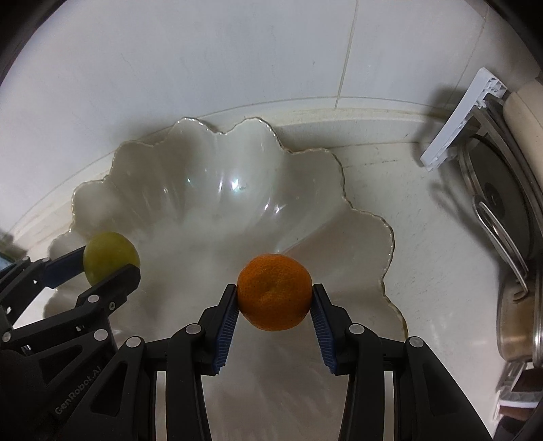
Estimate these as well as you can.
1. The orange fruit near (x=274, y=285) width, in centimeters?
Probably around 3.9 cm.
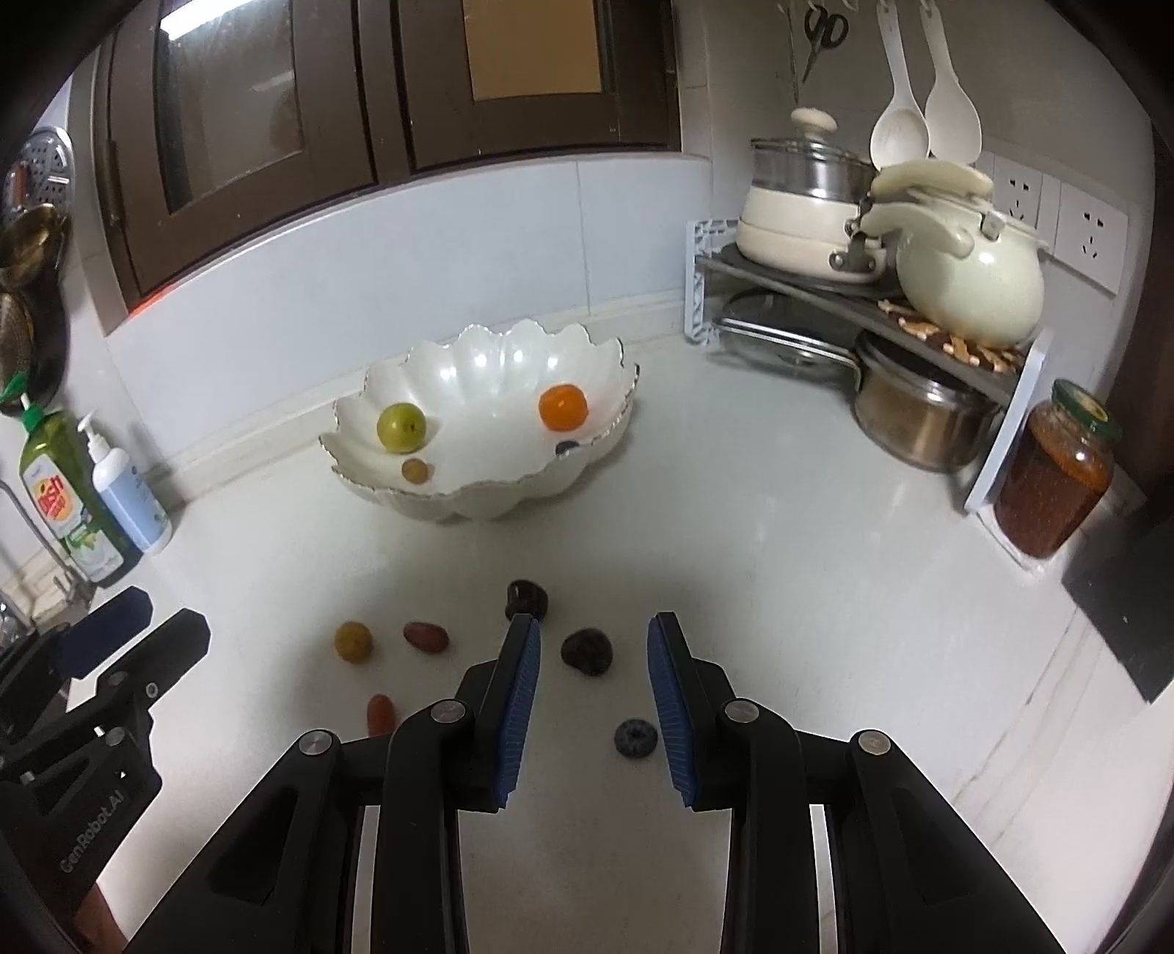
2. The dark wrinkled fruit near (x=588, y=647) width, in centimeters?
Probably around 2.9 cm.
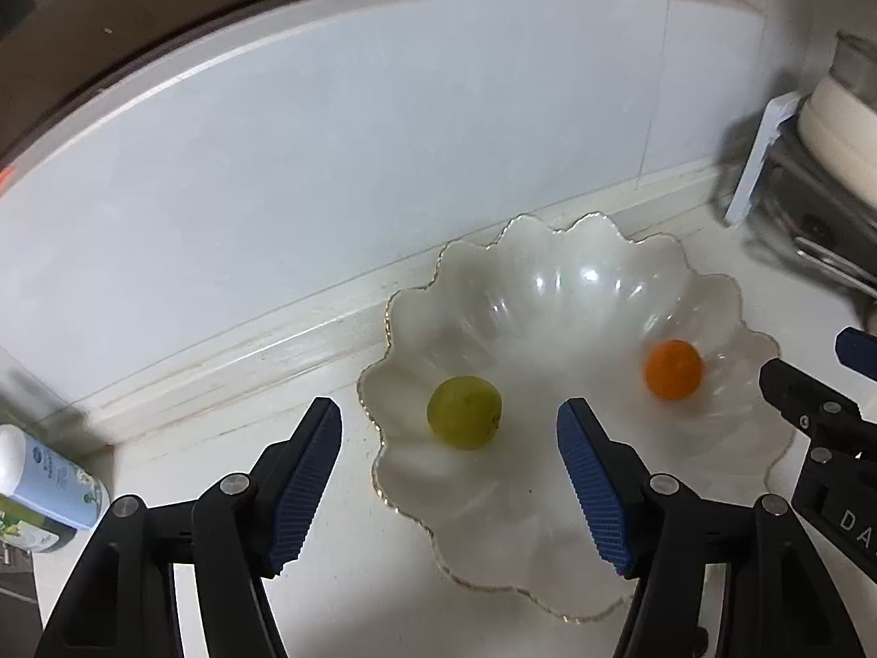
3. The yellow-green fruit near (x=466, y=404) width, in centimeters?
Probably around 4.6 cm.
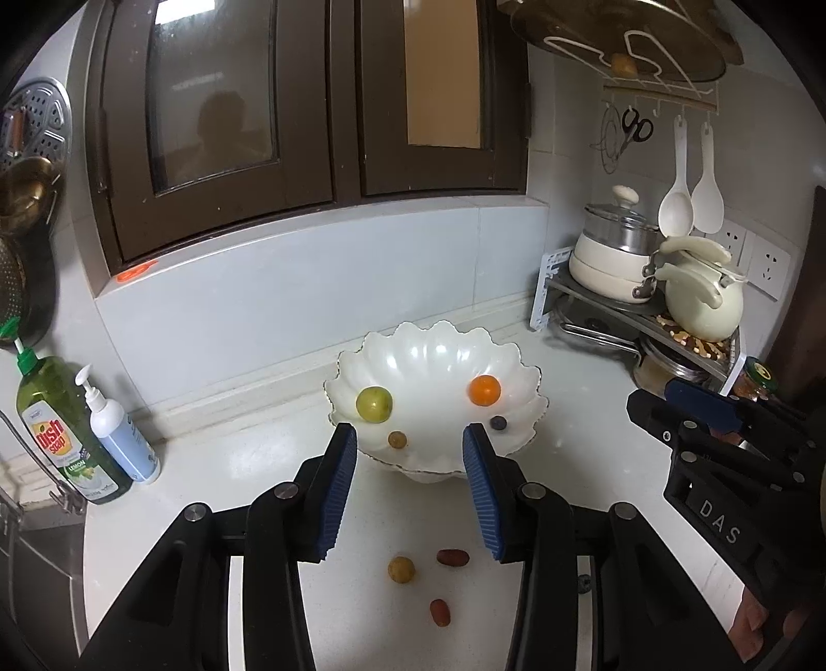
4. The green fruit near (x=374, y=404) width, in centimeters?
Probably around 4.7 cm.
